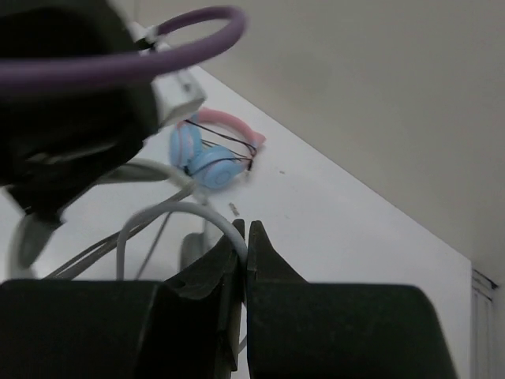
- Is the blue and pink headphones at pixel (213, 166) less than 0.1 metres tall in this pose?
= yes
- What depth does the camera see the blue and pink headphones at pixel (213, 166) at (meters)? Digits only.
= 0.562
